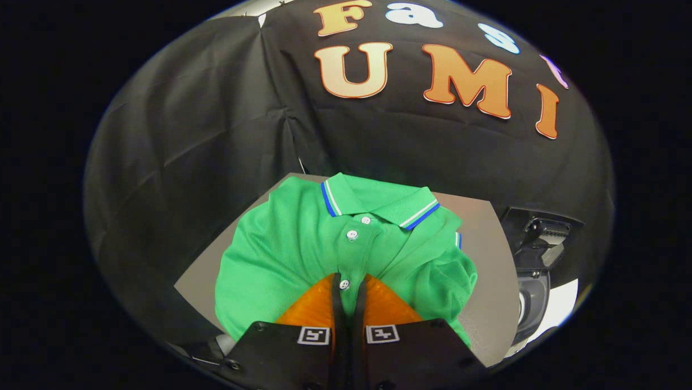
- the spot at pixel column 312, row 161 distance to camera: 1075 millimetres
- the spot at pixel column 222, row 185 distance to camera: 709 millimetres
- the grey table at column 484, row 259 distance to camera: 165 millimetres
